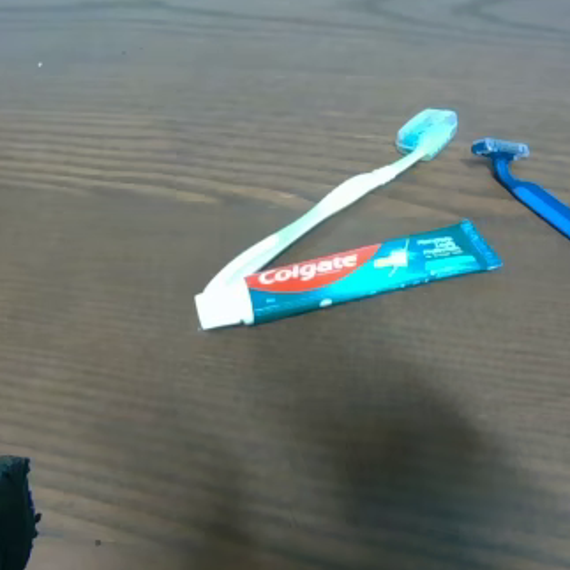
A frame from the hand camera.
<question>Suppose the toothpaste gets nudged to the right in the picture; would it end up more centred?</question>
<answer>no</answer>
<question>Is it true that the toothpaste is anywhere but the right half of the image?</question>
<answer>no</answer>
